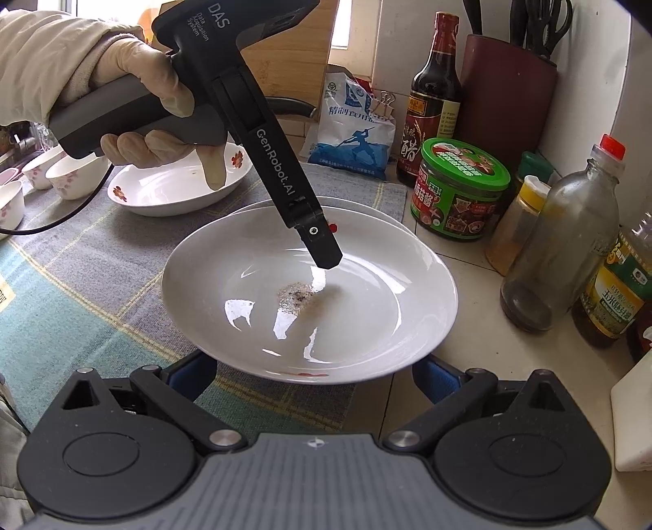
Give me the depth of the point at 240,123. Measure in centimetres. 13.0
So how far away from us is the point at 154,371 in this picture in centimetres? 8.4
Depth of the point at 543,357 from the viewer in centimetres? 20.2
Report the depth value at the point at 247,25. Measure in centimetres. 11.3
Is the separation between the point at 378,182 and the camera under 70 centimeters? Yes
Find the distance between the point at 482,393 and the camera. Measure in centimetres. 7.2
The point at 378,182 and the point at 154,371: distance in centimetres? 36.5
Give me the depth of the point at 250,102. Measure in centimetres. 12.7
